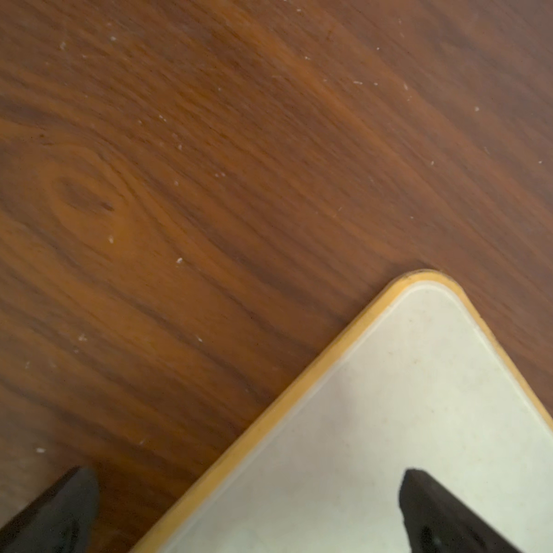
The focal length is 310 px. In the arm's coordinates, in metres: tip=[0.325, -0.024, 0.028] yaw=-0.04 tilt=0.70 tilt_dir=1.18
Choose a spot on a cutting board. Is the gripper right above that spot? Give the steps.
Cutting board: at (414, 392)
Where the gripper would land: (237, 458)
Error right in the image ≈ 0.076 m
Error up in the image ≈ 0.018 m
Image right, in the arm's axes = (cos(yaw), sin(yaw)) = (cos(-0.04), sin(-0.04)) = (0.999, -0.040)
Image up, in the arm's axes = (-sin(yaw), cos(yaw)) = (0.040, 0.999)
Move = error right × image right + error up × image up = 0.076 × (0.999, -0.040) + 0.018 × (0.040, 0.999) = (0.077, 0.015) m
New position = tip + move = (0.325, -0.024) + (0.077, 0.015) = (0.402, -0.009) m
Length of the move = √(0.077² + 0.015²) = 0.078 m
Lined up (within 0.02 m)? 0.078 ≥ 0.02, so no
